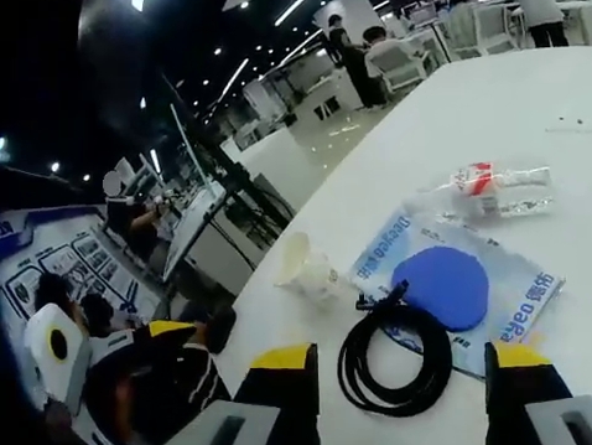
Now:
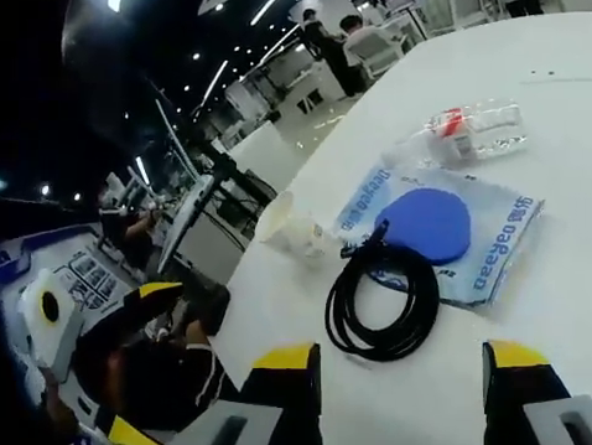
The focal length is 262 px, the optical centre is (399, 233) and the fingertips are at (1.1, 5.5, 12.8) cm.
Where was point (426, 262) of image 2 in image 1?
[442, 327]
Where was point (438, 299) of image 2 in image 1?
[451, 366]
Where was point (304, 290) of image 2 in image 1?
[315, 331]
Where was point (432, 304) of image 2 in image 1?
[445, 369]
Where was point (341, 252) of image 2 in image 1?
[356, 303]
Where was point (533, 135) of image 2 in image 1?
[557, 194]
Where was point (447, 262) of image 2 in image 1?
[463, 330]
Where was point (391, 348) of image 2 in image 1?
[402, 405]
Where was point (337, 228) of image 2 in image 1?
[353, 275]
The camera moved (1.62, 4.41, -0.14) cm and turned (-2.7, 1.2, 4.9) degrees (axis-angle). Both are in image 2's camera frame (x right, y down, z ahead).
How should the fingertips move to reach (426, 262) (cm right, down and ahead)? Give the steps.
In image 1: (442, 327)
Lens distortion: too large to triangulate
Depth by eye ≈ 21.3 cm
Right of the camera = (x - centre x) · depth / focal length = (426 - 399) · 21.3 / 262 = 2.2 cm
Down from the camera = (y - centre y) · depth / focal length = (262 - 233) · 21.3 / 262 = 2.4 cm
Offset = (right, down, depth) - fingertips = (2.2, 2.4, 21.3) - (1.1, 5.5, 12.8) = (1.1, -3.1, 8.5) cm
If I closed now, would that point be between the fingertips? no
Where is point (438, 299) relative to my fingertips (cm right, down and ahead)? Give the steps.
In image 1: (451, 366)
Lens distortion: too large to triangulate
Depth by eye ≈ 19.6 cm
Right of the camera ≈ 3.0 cm
Down from the camera ≈ 5.1 cm
Offset = (right, down, depth) - fingertips = (3.0, 5.1, 19.6) - (1.1, 5.5, 12.8) = (1.9, -0.4, 6.8) cm
If I closed now, would that point be between the fingertips? no
